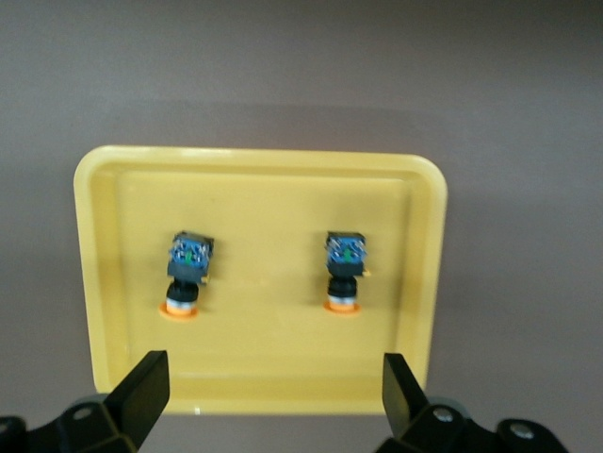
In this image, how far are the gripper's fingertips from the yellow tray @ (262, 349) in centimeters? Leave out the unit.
24.1
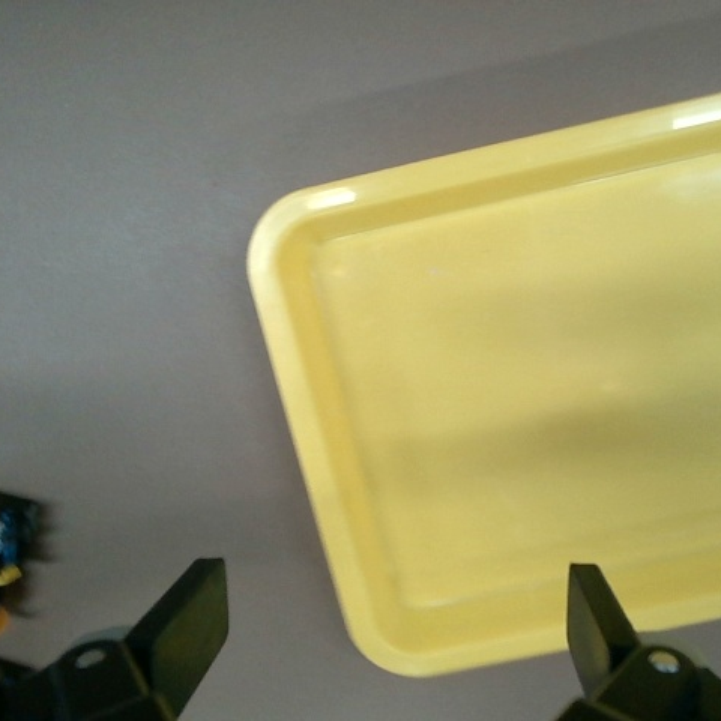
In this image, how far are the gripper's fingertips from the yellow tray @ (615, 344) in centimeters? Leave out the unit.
19.6
